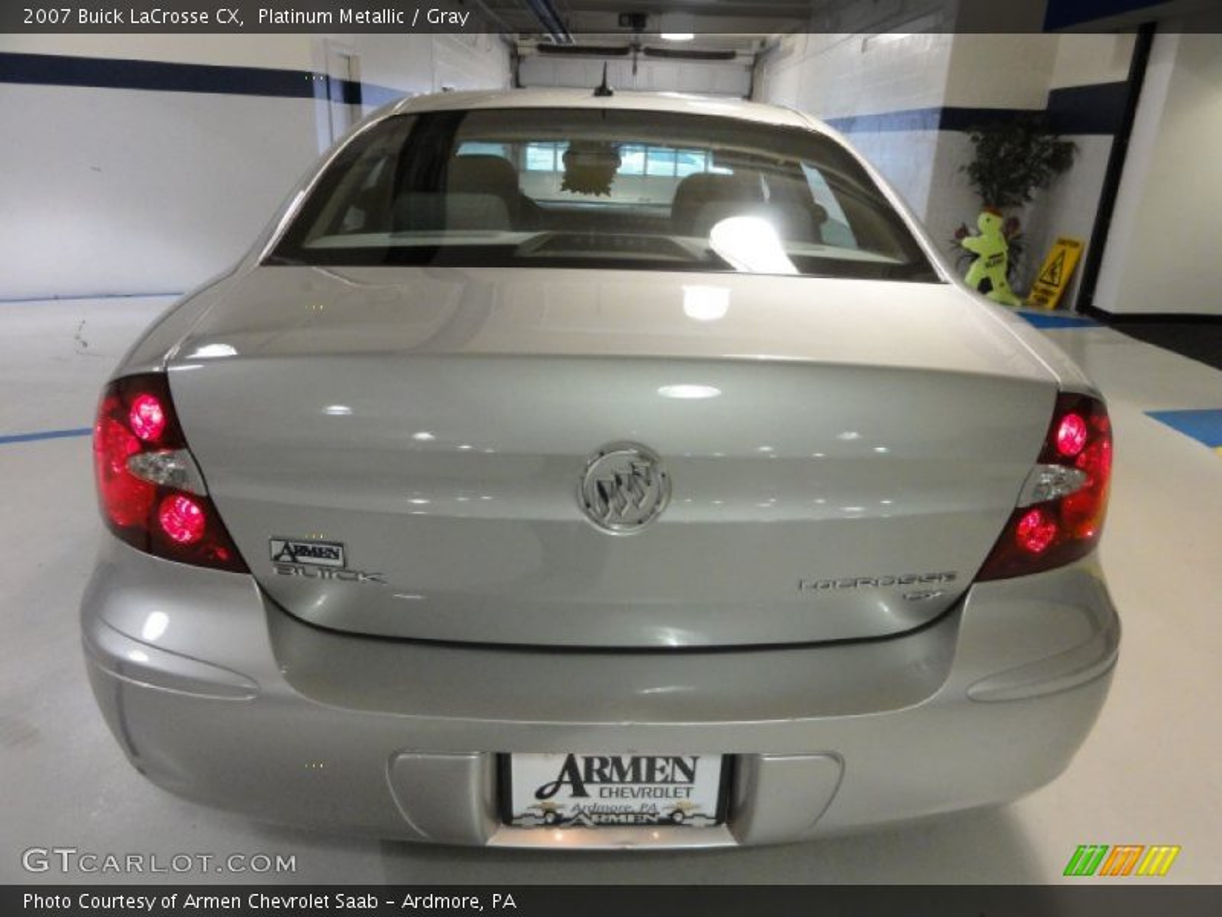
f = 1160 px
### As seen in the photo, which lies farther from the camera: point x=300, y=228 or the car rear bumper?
point x=300, y=228

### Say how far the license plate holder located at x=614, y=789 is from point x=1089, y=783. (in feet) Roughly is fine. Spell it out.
four feet

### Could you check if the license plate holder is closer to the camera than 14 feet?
yes

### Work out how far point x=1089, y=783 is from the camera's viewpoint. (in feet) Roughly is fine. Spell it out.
eight feet

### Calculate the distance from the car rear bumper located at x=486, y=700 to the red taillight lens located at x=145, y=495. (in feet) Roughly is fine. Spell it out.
two feet

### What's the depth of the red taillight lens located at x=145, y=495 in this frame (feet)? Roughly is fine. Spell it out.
six feet

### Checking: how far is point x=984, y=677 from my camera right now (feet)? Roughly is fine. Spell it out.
six feet

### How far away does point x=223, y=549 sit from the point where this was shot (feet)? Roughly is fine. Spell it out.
six feet

